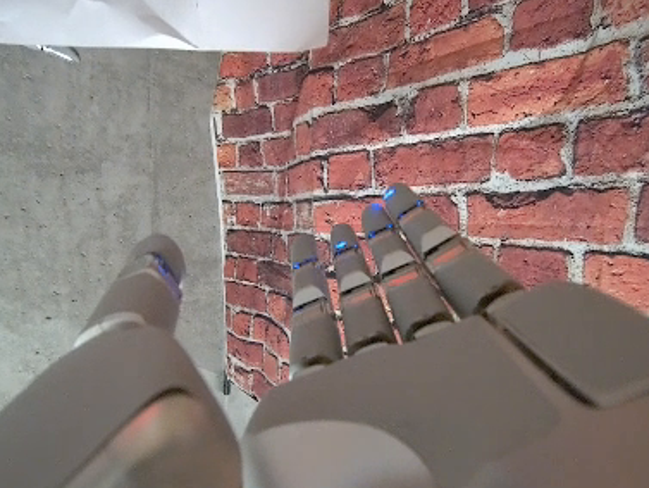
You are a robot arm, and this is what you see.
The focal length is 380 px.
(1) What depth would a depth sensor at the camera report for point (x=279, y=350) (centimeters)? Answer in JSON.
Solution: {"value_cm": 89.4}
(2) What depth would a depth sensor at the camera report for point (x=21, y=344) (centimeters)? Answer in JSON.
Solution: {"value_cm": 75.8}
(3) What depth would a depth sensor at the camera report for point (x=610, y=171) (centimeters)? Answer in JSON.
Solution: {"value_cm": 42.5}
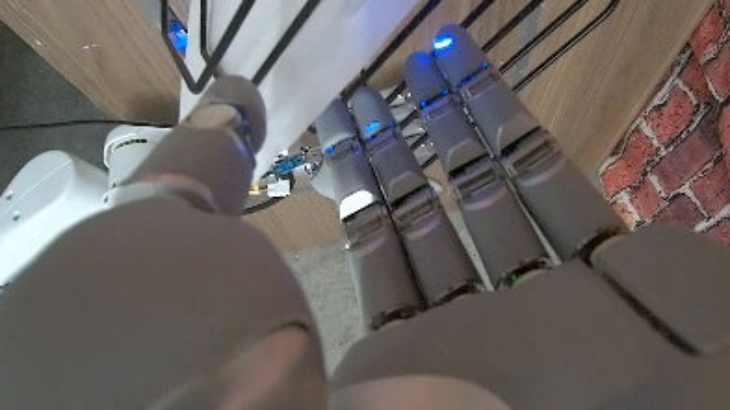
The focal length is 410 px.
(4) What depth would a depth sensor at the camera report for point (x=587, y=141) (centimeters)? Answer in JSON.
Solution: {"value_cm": 70.1}
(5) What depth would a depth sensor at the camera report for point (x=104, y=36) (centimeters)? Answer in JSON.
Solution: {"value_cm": 40.6}
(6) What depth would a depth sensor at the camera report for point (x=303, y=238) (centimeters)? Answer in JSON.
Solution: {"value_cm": 82.8}
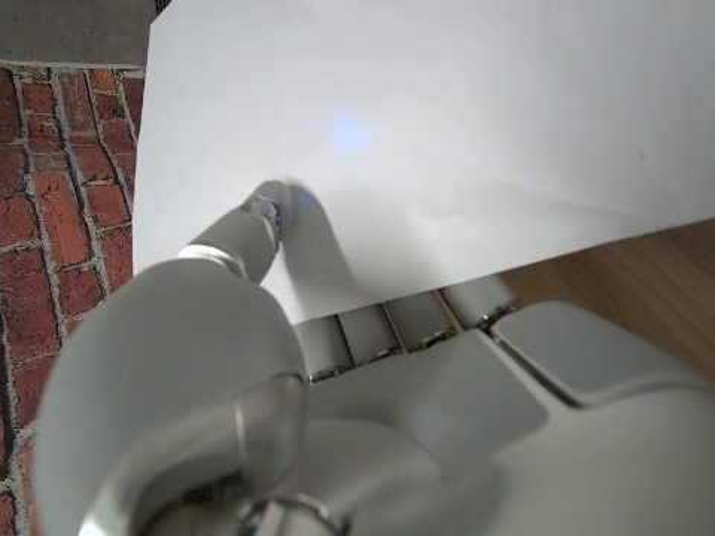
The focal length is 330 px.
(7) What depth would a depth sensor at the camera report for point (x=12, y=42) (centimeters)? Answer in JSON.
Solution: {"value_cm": 71.2}
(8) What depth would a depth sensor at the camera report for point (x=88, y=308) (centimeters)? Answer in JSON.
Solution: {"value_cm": 51.7}
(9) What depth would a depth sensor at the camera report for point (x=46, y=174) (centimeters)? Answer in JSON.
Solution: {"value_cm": 58.5}
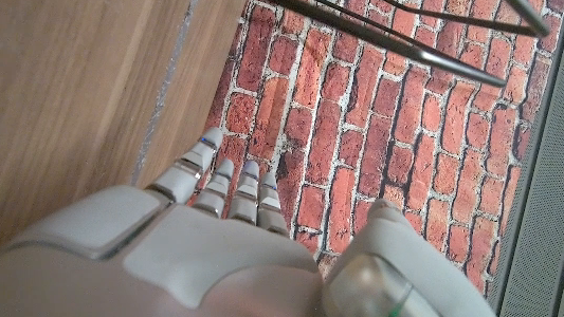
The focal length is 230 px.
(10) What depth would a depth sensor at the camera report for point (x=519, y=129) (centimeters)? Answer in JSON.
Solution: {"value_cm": 66.6}
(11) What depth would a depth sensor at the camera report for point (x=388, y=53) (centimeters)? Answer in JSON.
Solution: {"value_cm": 61.2}
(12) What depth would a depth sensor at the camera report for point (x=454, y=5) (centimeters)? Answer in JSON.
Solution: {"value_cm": 64.4}
